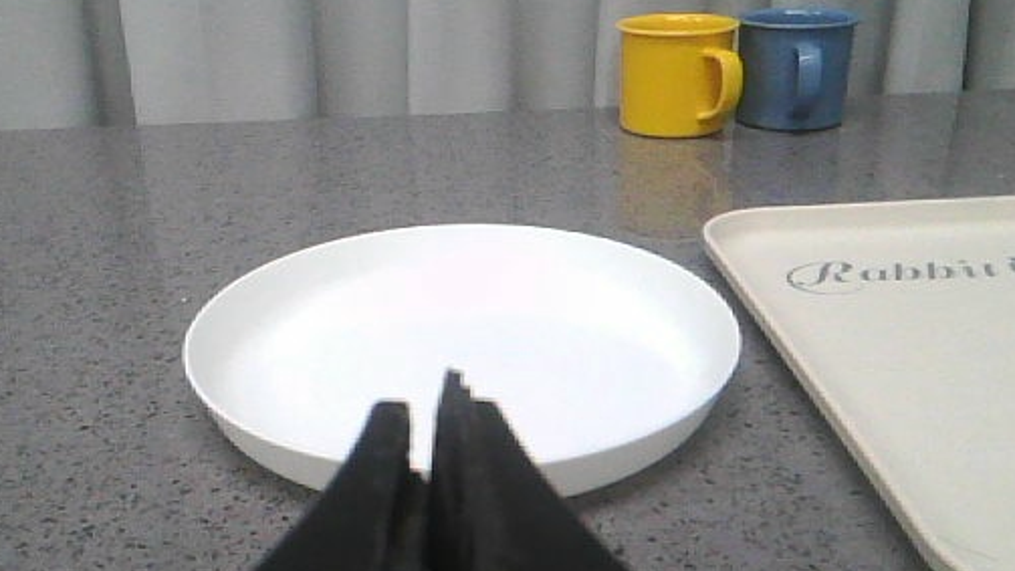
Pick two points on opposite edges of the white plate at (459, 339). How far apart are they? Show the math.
Real size ≈ 17.6 cm
Edge pixels: (182, 351), (737, 365)
Apparent size = √((737 − 182)² + (365 − 351)²) = 555 px
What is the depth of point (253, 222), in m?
0.512
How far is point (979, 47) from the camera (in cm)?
72.5
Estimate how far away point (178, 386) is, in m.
0.347
